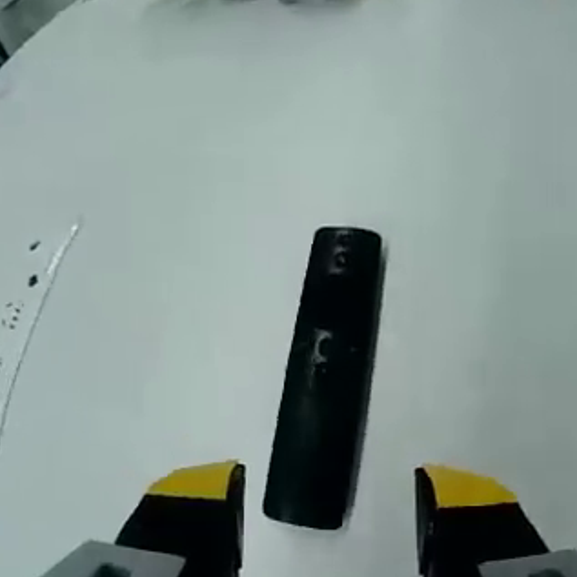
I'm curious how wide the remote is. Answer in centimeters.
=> 4.0
